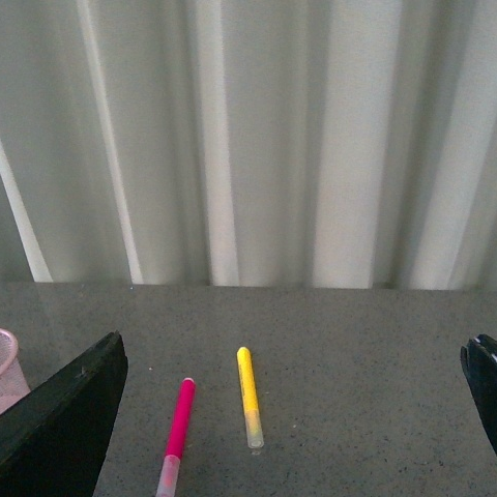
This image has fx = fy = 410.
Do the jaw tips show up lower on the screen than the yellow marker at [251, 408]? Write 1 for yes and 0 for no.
0
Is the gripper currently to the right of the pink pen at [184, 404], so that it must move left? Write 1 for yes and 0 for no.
1
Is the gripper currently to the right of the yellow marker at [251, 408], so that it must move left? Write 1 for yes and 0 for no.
1
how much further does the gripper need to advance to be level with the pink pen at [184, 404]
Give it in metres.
0.222 metres
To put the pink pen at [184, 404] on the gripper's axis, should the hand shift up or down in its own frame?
down
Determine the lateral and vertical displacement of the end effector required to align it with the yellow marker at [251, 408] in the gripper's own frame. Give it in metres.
0.013 metres to the left, then 0.283 metres down
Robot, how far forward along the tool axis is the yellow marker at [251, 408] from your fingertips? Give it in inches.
8.4 inches
